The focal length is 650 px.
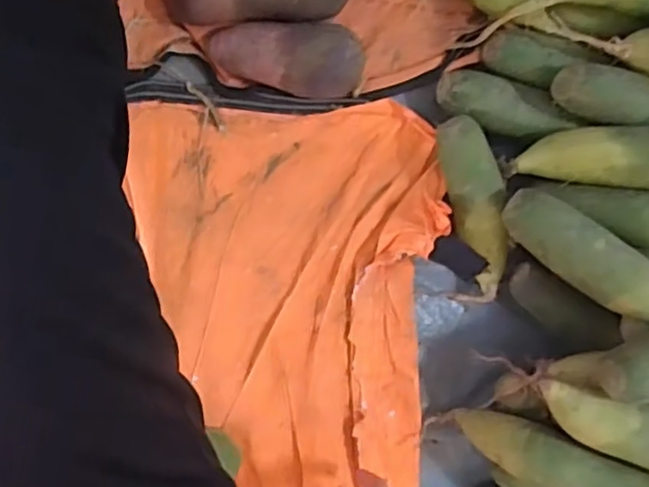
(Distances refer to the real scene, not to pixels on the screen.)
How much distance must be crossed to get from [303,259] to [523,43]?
0.981 feet

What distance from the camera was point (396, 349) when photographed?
69.2 centimetres

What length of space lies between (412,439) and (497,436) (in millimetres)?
81

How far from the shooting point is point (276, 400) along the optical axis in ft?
2.160

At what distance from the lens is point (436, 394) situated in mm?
727

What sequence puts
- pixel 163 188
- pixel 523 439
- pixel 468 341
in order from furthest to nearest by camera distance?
pixel 468 341 > pixel 523 439 > pixel 163 188

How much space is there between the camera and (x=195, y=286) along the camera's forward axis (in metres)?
0.624

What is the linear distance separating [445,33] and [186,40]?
0.884 feet

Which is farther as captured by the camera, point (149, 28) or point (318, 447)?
point (318, 447)

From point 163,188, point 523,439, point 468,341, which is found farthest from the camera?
point 468,341

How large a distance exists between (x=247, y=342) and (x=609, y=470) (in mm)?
342

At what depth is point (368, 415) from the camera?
0.684 m

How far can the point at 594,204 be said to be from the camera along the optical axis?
684 mm

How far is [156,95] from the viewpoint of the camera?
1.892 feet

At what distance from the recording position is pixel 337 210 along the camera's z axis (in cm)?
67.2

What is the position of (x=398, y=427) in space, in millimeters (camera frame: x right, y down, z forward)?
(72, 188, 696)

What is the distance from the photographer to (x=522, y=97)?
2.199 feet

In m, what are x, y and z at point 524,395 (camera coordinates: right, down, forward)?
(0.190, 0.148, 0.682)

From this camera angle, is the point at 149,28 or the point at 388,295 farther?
the point at 388,295

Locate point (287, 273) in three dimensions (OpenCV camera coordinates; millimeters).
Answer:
(-40, 30, 656)

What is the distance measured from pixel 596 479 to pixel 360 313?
0.817 feet

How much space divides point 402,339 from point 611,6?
0.377m
